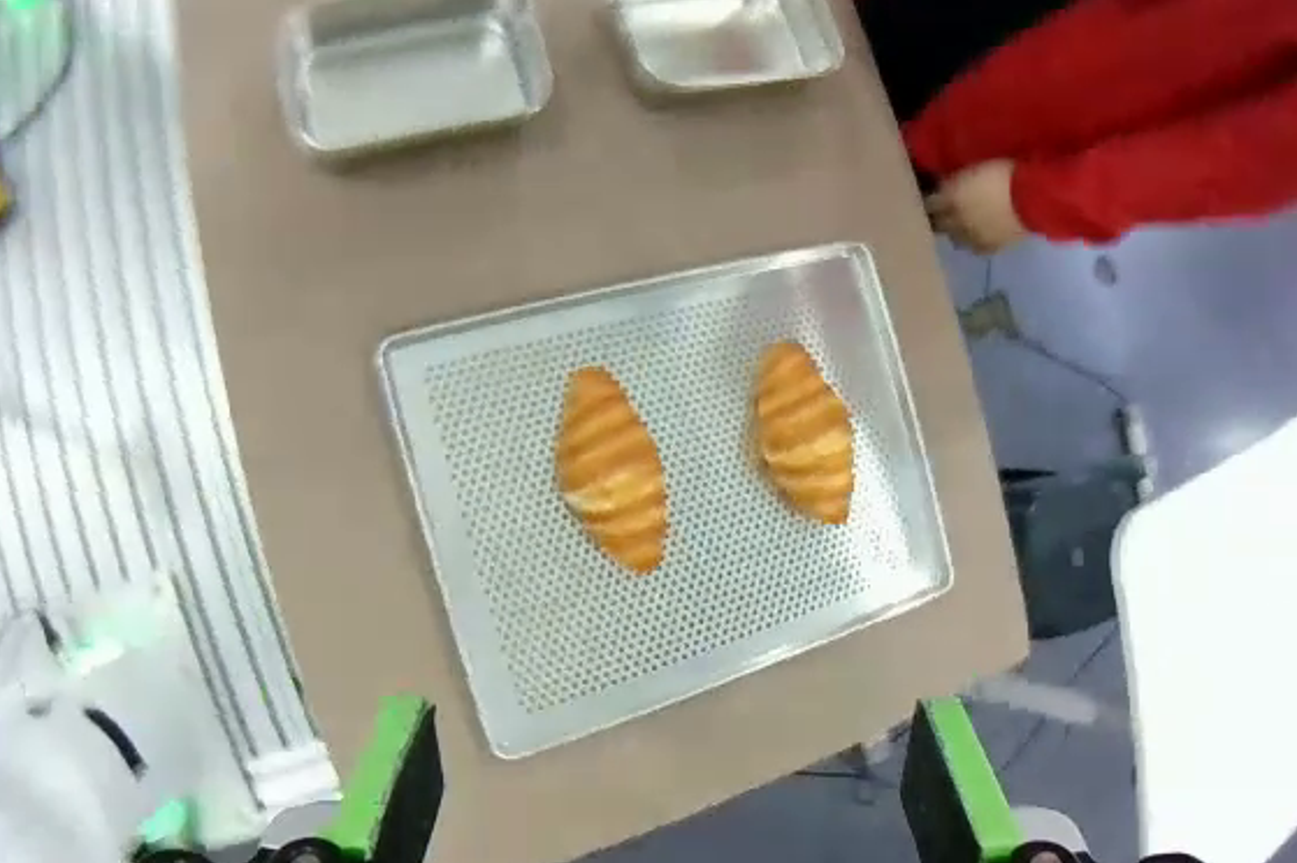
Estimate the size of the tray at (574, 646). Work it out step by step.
Actual size ≈ 30.8 cm
Opposite edges: (618, 287), (725, 681)
Size in the image = √((725 - 618)² + (681 - 287)²) = 408 px
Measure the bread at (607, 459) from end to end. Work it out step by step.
Actual size ≈ 13.9 cm
Opposite edges: (594, 367), (623, 564)
Size in the image = √((623 - 594)² + (564 - 367)²) = 199 px
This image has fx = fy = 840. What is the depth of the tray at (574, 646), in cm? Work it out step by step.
Distance from the camera = focal length · actual size / size in the image = 840 · 30.8 / 408 = 63.4 cm
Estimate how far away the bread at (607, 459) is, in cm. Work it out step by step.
Distance from the camera = focal length · actual size / size in the image = 840 · 13.9 / 199 = 58.7 cm
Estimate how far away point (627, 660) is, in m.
0.604
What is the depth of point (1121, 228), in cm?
67.7
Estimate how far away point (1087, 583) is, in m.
1.367
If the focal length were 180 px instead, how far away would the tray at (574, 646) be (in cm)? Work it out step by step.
Distance from the camera = focal length · actual size / size in the image = 180 · 30.8 / 408 = 13.6 cm
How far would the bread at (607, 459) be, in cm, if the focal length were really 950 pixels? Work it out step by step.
Distance from the camera = focal length · actual size / size in the image = 950 · 13.9 / 199 = 66.4 cm
